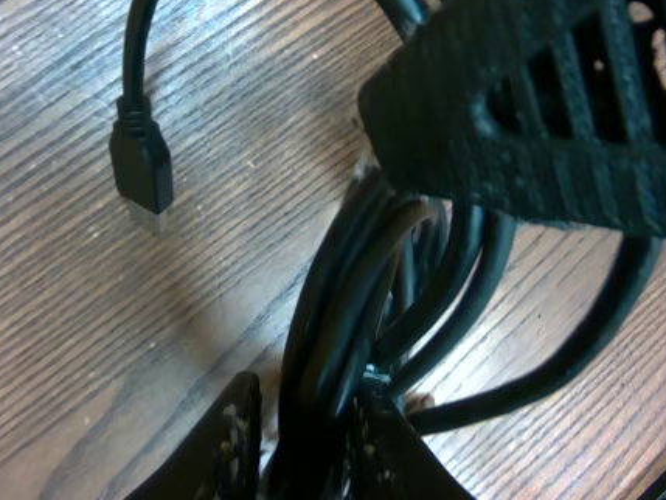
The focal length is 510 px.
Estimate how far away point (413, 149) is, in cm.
6.2
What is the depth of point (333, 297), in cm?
9.0
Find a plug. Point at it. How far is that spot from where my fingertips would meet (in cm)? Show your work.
Where the fingertips would meet: at (306, 399), depth ≈ 9.5 cm
Plug: at (140, 151), depth ≈ 15.0 cm
Forward = object depth - fingertip depth = 15.0 - 9.5 = 5.5 cm
Right of the fingertips ≈ -5.0 cm
Down from the fingertips ≈ -5.5 cm
Total distance = sqrt(forward^2 + right^2 + down^2) = sqrt(5.5^2 + (-5.0)^2 + (-5.5)^2) = 9.2 cm
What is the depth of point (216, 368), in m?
0.176
